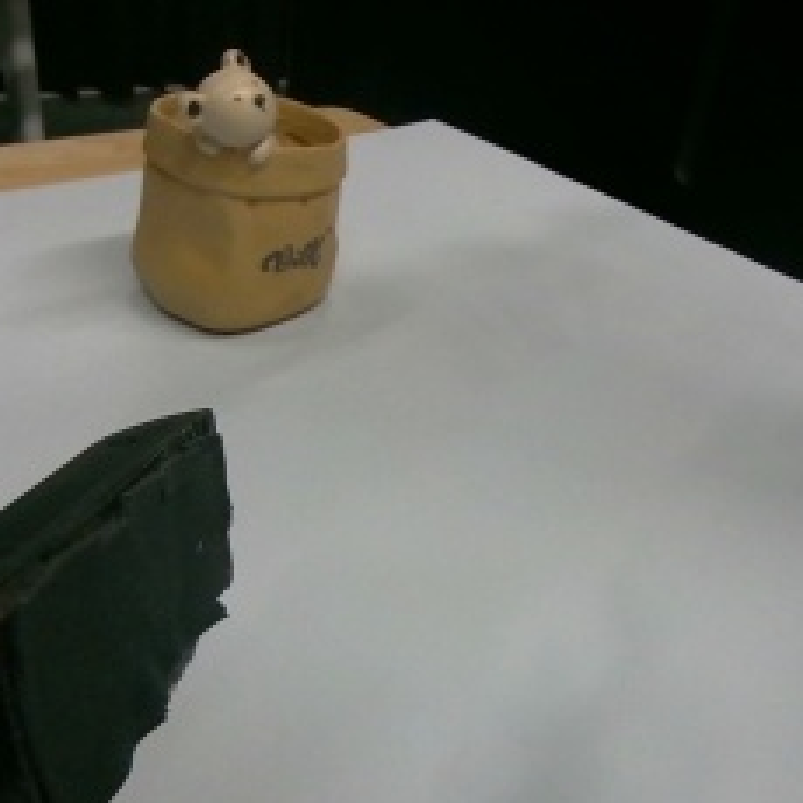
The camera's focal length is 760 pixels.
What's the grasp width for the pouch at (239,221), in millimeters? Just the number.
73
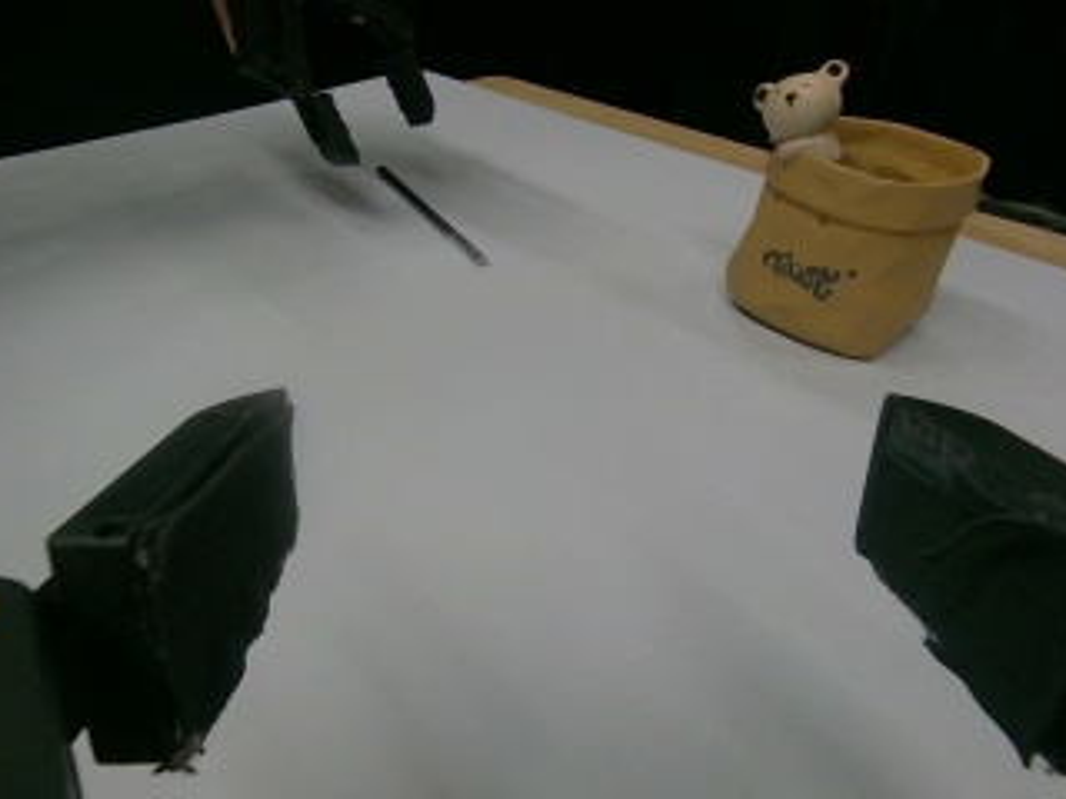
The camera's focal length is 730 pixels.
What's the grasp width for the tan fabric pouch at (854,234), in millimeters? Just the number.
73
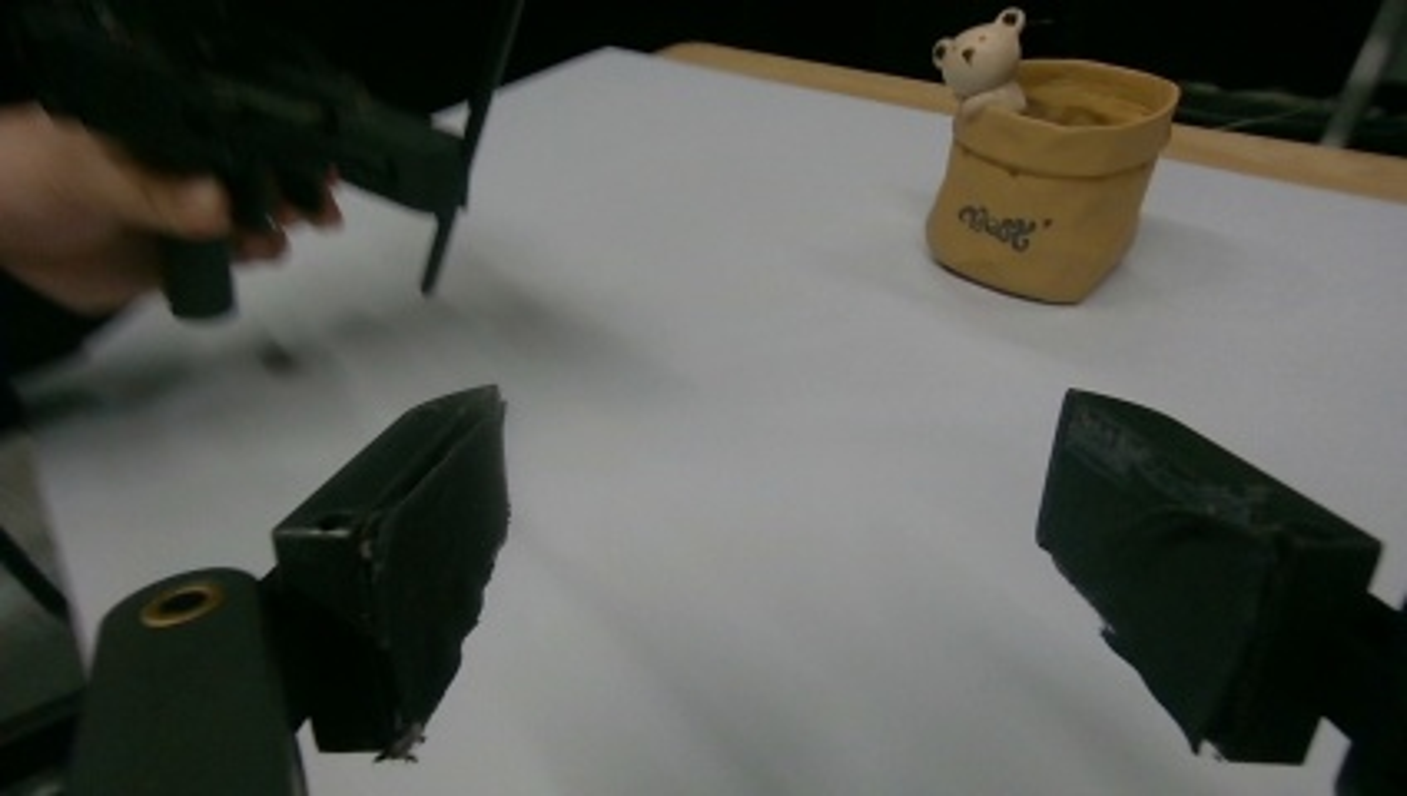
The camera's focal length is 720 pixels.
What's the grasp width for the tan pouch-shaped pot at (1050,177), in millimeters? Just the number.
73
